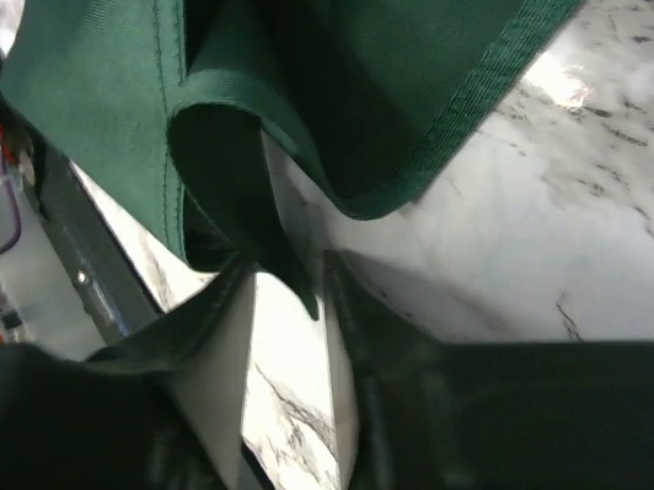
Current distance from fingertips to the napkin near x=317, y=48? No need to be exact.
6 cm
